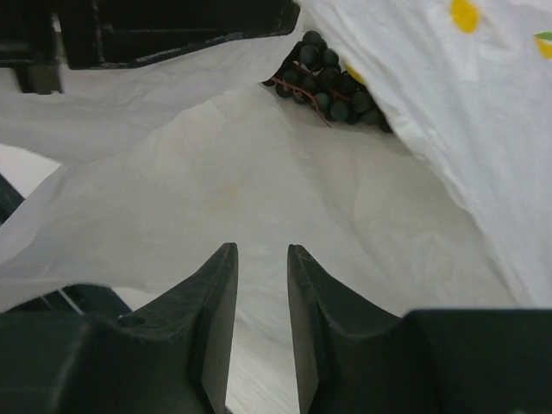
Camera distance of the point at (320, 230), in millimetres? 329 mm
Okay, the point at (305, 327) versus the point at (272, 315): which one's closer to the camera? the point at (305, 327)
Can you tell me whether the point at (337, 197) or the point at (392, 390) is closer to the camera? the point at (392, 390)
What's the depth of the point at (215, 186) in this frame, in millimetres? 347 mm
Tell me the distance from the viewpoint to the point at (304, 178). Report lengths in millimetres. 344 mm
